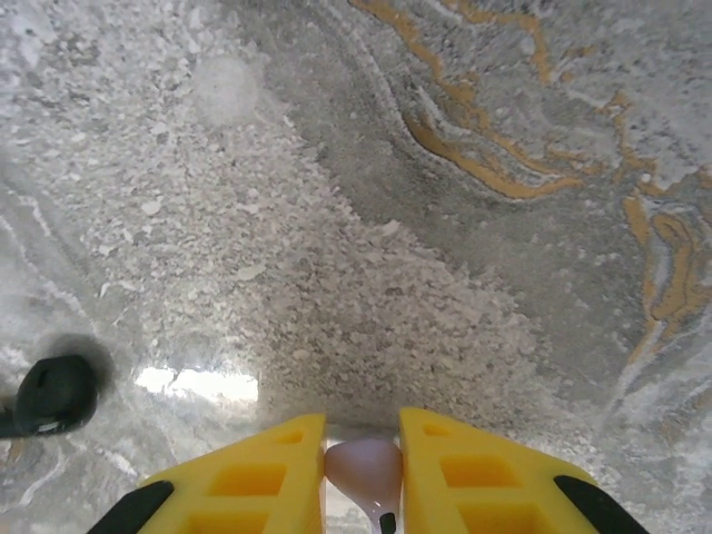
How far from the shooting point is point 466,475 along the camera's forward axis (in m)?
0.072

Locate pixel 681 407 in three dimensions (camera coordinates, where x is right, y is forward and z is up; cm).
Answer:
(7.1, 9.4, -3.1)

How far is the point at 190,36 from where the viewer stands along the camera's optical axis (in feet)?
0.250

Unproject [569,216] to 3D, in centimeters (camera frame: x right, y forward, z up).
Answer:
(4.1, 8.3, 1.0)

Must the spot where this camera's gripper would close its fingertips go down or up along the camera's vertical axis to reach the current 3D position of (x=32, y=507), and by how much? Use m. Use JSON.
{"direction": "down", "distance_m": 0.024}

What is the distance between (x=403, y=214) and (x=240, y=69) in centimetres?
4.0

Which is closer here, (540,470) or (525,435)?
(540,470)

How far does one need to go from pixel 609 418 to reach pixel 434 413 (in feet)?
0.136

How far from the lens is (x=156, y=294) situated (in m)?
0.090

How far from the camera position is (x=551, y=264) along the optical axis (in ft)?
0.281

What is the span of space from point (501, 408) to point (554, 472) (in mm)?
32

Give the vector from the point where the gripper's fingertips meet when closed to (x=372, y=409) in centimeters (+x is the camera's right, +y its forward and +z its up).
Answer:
(0.2, 0.3, 0.4)

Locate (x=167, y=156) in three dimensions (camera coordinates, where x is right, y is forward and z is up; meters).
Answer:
(-0.036, 0.082, 0.021)

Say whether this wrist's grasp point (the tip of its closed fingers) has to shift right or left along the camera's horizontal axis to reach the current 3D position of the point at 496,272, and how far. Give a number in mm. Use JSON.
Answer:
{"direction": "right", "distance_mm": 27}

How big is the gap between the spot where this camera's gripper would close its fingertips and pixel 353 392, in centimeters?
0.9

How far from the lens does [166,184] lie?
0.084 m

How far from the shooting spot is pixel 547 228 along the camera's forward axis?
84 millimetres

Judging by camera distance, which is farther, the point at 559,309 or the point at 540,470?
the point at 559,309

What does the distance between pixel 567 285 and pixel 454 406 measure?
35 millimetres

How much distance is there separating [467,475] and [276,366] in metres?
0.044

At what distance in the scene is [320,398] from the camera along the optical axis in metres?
0.096

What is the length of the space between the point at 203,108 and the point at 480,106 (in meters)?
0.051

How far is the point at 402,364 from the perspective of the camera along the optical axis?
93 millimetres

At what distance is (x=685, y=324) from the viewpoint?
0.290ft
